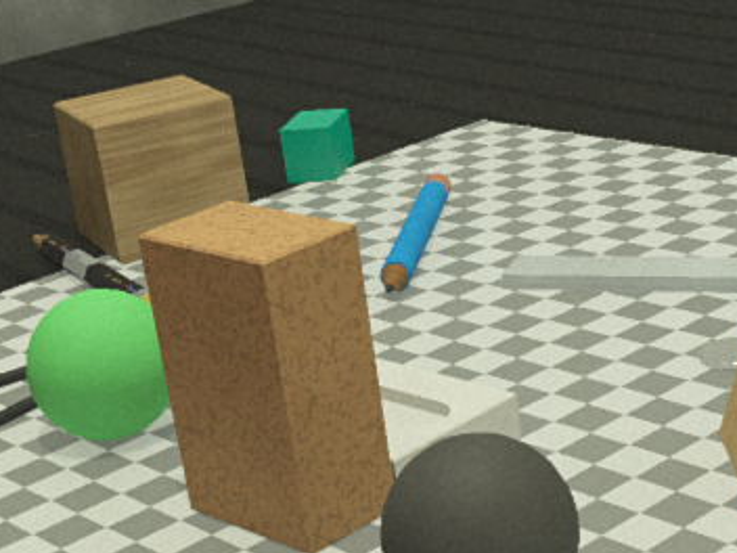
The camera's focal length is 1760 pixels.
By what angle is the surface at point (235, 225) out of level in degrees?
0
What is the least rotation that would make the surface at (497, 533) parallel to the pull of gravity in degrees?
26
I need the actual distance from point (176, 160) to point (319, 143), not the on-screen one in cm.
8.5
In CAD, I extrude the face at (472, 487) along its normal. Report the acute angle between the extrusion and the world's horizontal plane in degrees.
54
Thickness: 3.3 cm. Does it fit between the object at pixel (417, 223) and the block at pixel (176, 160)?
Yep.
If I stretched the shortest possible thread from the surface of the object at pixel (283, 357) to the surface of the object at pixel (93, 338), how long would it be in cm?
3.8
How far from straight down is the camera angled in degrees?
71
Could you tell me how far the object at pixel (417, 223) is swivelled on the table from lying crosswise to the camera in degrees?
80
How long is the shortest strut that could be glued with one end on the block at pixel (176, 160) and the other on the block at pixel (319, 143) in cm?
3.5
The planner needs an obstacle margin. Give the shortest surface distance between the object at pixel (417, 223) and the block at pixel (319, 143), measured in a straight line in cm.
5.6
